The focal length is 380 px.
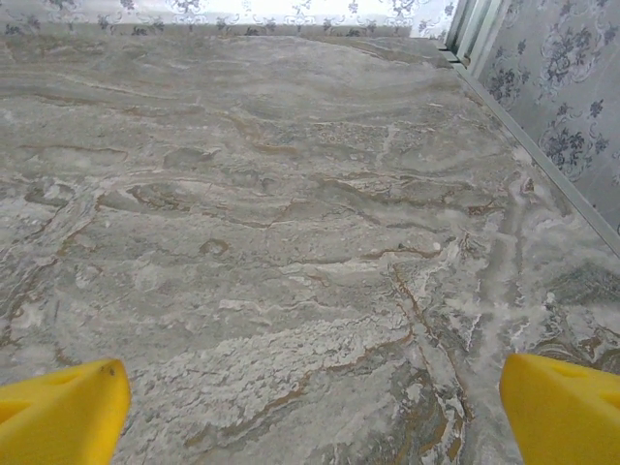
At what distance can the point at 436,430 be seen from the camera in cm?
15.2

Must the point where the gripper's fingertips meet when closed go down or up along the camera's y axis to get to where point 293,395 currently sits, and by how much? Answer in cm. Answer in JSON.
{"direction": "down", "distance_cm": 3.2}

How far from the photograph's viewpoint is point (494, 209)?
0.24m

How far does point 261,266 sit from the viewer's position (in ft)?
0.65

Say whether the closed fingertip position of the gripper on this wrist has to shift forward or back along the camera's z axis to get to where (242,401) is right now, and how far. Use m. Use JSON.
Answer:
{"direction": "forward", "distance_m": 0.060}

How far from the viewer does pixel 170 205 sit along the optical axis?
0.718 feet

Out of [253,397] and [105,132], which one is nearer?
[253,397]

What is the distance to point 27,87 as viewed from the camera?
11.18 inches

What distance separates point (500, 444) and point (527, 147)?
0.26 metres

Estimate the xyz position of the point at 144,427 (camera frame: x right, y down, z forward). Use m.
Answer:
(-0.064, 0.075, 0.144)

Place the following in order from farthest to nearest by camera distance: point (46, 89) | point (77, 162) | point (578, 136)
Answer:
1. point (578, 136)
2. point (46, 89)
3. point (77, 162)

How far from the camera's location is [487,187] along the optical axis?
0.25m

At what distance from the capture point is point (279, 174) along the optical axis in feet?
0.80

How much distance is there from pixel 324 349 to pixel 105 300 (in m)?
0.10

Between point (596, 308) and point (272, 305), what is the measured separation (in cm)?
16.9

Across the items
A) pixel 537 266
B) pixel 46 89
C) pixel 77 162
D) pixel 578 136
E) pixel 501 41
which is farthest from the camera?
pixel 501 41

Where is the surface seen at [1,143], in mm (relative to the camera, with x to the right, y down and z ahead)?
(-200, -57, 241)

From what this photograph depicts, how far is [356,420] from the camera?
0.499 feet

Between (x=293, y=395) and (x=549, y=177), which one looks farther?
(x=549, y=177)

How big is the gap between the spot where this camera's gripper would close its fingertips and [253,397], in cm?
7.3

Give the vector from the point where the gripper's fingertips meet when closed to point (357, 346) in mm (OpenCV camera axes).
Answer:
(20, 16, 79)

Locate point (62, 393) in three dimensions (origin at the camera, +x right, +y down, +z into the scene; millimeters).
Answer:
(-49, 32, 74)

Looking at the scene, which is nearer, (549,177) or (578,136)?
(549,177)

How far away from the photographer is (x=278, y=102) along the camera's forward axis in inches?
11.81

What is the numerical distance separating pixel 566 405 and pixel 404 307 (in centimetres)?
11.6

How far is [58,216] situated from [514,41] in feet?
1.47

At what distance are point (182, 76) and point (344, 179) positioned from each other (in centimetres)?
17.4
